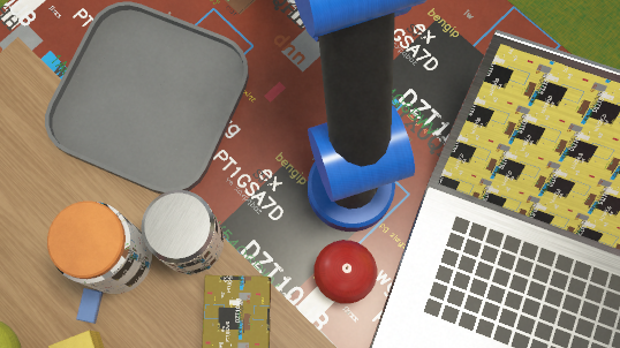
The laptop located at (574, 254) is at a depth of 0.897 m.
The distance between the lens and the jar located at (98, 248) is 0.756 m.
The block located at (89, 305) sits 0.877 m from the camera.
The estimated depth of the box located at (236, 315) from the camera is 0.860 m.
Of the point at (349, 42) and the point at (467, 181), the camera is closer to the point at (349, 42).
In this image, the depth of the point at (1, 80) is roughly 0.948 m.
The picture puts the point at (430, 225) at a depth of 0.902 m.
